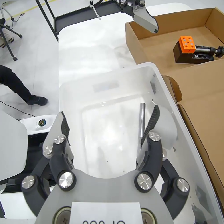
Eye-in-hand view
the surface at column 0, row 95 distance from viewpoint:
117.5 cm
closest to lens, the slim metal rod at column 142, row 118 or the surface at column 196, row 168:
the surface at column 196, row 168
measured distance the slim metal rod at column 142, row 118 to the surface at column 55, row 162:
21.2 cm
